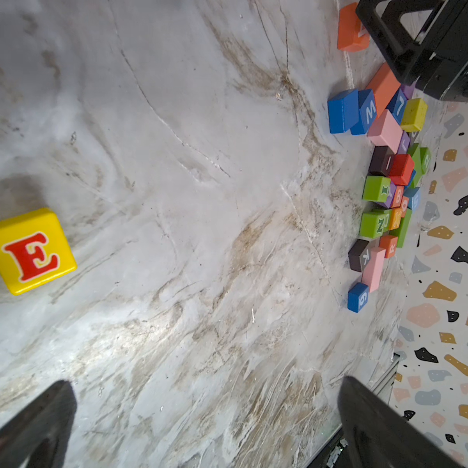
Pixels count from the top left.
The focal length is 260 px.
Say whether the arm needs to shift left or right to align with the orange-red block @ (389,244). To line up with the orange-red block @ (389,244), the gripper must shift right.
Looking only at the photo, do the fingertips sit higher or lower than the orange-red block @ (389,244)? The fingertips are lower in the photo.
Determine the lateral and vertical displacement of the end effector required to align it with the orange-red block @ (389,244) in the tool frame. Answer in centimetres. To line the gripper up with the orange-red block @ (389,244) in its own frame, it should move 27.2 cm to the right and 9.1 cm down.
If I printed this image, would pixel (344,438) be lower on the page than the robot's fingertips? Yes.
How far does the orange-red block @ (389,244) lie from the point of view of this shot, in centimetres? The orange-red block @ (389,244) has a depth from the camera of 39.3 cm.
